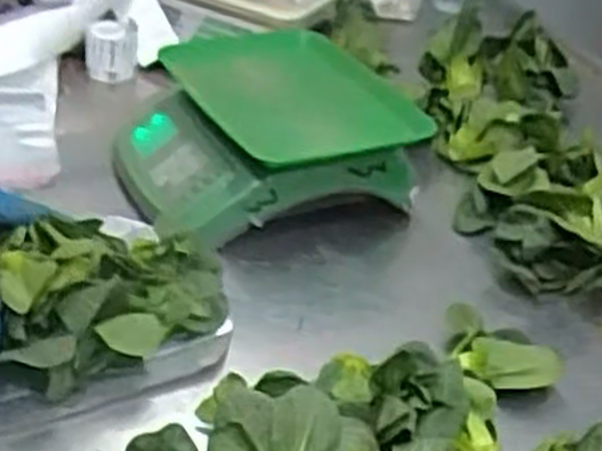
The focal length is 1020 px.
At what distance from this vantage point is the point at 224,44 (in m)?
1.201

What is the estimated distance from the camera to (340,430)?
0.702 m

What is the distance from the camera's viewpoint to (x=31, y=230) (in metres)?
0.897

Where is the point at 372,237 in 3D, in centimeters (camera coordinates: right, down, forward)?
(7.7, 1.3, 111.9)

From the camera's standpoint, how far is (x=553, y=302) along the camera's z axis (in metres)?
1.040

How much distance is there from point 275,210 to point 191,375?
23.7cm

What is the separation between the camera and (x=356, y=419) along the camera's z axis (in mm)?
726

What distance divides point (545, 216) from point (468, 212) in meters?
0.120

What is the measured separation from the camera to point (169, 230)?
975 mm

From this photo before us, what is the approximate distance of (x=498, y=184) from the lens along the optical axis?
1.167 meters

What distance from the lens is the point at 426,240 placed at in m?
1.123

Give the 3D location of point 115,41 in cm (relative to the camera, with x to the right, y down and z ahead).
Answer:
(-23.2, -22.8, 127.3)

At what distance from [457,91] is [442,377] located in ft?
2.201

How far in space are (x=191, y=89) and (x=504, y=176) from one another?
0.373m

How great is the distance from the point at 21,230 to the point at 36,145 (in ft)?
0.893

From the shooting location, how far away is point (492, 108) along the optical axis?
4.113 feet

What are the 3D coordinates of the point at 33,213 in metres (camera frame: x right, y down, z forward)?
(-0.239, -0.011, 0.906)
